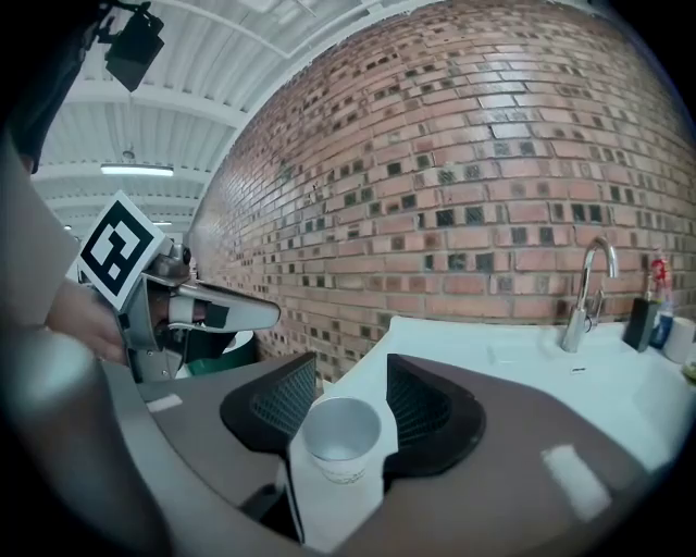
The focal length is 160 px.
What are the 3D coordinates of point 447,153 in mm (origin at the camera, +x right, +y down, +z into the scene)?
(280, -346, 364)

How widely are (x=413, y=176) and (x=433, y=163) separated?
0.070m

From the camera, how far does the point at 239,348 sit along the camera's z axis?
0.938 metres

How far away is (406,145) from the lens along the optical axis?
426 millimetres

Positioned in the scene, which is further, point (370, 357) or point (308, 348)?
point (308, 348)

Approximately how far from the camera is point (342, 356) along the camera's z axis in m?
0.656

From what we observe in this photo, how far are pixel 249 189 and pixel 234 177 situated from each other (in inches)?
20.67

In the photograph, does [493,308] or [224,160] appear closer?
[493,308]

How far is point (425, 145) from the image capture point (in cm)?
39.3

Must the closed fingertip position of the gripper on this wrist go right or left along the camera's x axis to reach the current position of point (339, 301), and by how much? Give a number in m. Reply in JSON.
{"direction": "left", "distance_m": 0.032}

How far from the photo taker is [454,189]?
14.73 inches

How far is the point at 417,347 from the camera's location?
14.94 inches

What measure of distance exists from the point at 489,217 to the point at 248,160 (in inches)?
63.86

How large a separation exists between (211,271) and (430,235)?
266.0 cm

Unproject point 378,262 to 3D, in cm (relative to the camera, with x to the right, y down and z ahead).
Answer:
(9.5, -3.9, 52.5)

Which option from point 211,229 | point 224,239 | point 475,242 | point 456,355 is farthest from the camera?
point 211,229

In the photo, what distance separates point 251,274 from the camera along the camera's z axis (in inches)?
42.20

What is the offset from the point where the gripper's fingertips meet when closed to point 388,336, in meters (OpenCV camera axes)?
(0.117, 0.122, 0.331)

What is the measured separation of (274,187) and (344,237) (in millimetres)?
607

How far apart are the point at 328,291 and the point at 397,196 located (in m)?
0.432

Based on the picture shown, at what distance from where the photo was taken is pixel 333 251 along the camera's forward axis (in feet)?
2.063

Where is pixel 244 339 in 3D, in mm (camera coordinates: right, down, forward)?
(-769, 476, 1023)

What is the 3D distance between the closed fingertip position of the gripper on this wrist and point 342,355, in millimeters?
622

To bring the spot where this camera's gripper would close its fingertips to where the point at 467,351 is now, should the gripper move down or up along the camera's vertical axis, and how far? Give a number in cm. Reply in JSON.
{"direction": "down", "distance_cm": 13.2}

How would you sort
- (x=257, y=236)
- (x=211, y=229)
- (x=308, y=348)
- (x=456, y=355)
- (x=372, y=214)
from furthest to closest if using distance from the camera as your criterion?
(x=211, y=229), (x=257, y=236), (x=308, y=348), (x=372, y=214), (x=456, y=355)

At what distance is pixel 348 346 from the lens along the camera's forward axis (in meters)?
0.630

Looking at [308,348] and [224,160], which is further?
[224,160]
